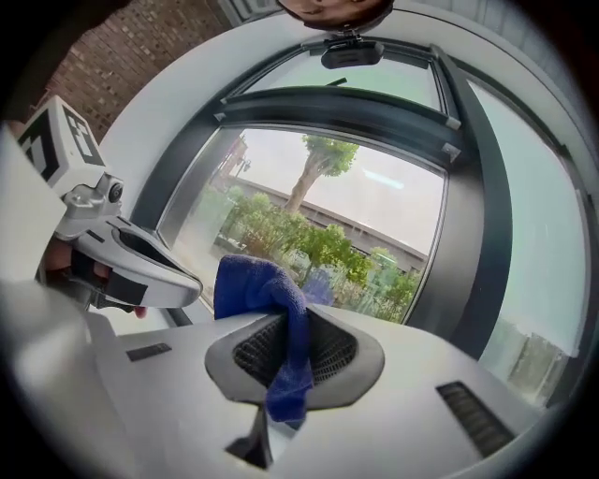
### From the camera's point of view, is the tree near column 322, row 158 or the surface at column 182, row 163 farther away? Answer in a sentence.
The farther one is the surface at column 182, row 163.

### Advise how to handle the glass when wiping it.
Wipe gently, with light, even pressure

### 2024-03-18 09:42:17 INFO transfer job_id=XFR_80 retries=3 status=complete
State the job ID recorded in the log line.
The job ID is XFR_80.

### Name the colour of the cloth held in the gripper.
Blue

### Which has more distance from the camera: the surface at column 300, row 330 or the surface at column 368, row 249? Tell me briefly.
the surface at column 368, row 249

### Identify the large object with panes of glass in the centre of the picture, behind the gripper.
A window

